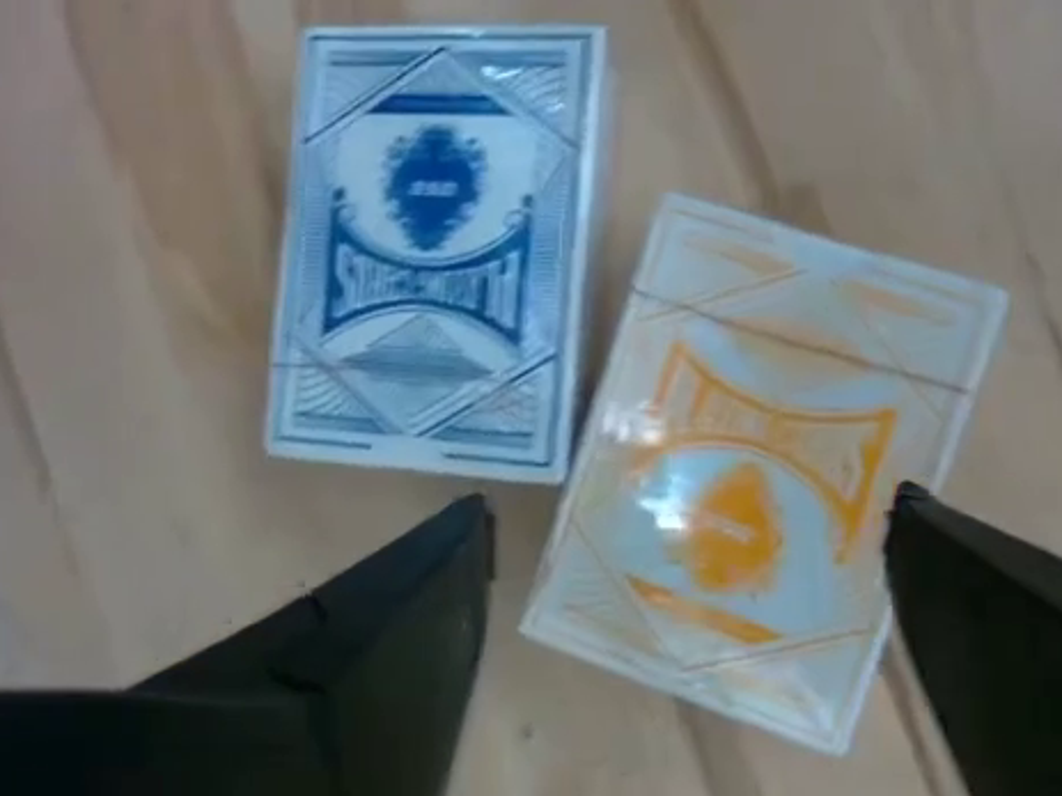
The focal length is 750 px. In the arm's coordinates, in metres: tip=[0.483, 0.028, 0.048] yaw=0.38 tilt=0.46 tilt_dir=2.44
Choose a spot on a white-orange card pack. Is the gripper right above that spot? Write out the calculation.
White-orange card pack: at (797, 368)
Spot straight below the gripper: (726, 511)
Error right in the image ≈ 0.013 m
Error up in the image ≈ 0.026 m
Image right, in the arm's axes = (cos(yaw), sin(yaw)) = (cos(0.38), sin(0.38)) = (0.929, 0.371)
Image up, in the arm's axes = (-sin(yaw), cos(yaw)) = (-0.371, 0.929)
Move = error right × image right + error up × image up = 0.013 × (0.929, 0.371) + 0.026 × (-0.371, 0.929) = (0.002, 0.029) m
New position = tip + move = (0.483, 0.028) + (0.002, 0.029) = (0.485, 0.057) m
Length of the move = √(0.002² + 0.029²) = 0.029 m
Lined up (within 0.02 m)? 0.029 ≥ 0.02, so no
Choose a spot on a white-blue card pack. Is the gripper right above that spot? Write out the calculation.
White-blue card pack: at (448, 115)
Spot straight below the gripper: (726, 511)
Error right in the image ≈ -0.055 m
Error up in the image ≈ 0.078 m
Image right, in the arm's axes = (cos(yaw), sin(yaw)) = (cos(0.38), sin(0.38)) = (0.929, 0.371)
Image up, in the arm's axes = (-sin(yaw), cos(yaw)) = (-0.371, 0.929)
Move = error right × image right + error up × image up = -0.055 × (0.929, 0.371) + 0.078 × (-0.371, 0.929) = (-0.080, 0.052) m
New position = tip + move = (0.483, 0.028) + (-0.080, 0.052) = (0.403, 0.080) m
Length of the move = √((-0.080)² + 0.052²) = 0.095 m
Lined up (within 0.02 m)? 0.095 ≥ 0.02, so no
